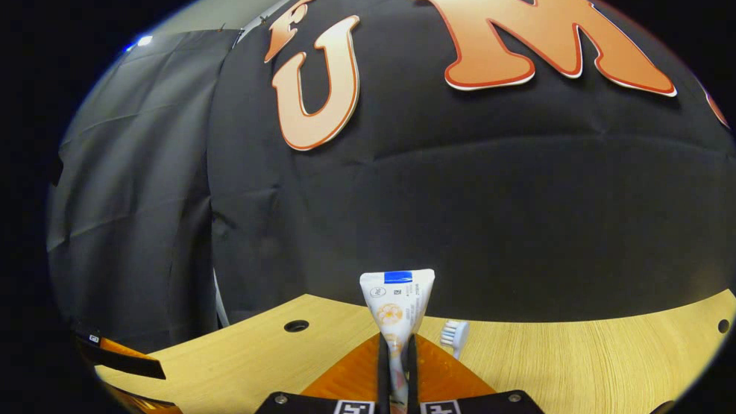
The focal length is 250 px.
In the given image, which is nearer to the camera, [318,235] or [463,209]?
[463,209]

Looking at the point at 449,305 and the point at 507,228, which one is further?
the point at 449,305

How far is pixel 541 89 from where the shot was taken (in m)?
0.21

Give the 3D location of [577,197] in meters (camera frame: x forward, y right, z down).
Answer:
(0.215, 0.256, -0.025)

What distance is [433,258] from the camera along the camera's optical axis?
1.203 feet

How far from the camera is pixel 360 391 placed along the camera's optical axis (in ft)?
0.23

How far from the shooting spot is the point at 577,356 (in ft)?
0.53

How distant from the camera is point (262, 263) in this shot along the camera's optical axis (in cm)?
66.2

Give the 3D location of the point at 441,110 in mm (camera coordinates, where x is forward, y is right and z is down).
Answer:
(306, 99, -158)

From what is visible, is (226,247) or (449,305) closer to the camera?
(449,305)

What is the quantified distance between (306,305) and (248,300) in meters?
0.32

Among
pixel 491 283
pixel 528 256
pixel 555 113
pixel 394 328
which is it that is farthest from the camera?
pixel 491 283

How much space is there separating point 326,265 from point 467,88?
488mm

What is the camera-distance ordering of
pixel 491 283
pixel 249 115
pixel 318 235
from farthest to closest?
pixel 249 115
pixel 318 235
pixel 491 283

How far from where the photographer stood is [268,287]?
662 mm

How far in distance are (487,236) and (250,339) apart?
0.49 m

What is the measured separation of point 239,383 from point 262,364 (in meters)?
0.07

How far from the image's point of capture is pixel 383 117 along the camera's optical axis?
369 mm

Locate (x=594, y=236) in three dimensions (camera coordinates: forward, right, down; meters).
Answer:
(0.204, 0.290, 0.031)

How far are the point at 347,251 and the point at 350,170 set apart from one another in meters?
0.19

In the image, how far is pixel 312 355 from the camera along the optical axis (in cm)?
31.8

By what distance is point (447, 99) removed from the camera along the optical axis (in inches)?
11.65

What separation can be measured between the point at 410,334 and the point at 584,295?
0.31 metres
